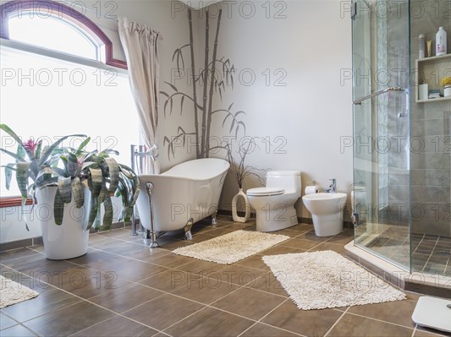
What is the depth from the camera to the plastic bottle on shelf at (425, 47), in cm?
323.0
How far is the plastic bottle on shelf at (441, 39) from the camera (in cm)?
314.3
